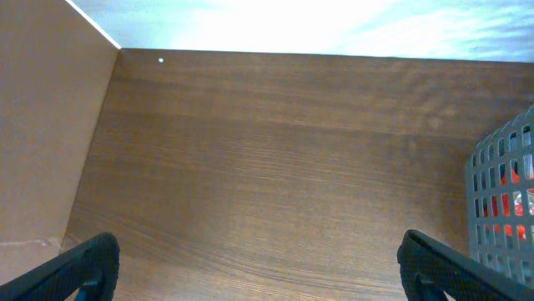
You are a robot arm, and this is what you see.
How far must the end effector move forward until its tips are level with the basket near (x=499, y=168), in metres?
0.233 metres
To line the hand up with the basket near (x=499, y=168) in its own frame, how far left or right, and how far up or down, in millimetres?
Right by 299 millimetres / down by 101 millimetres
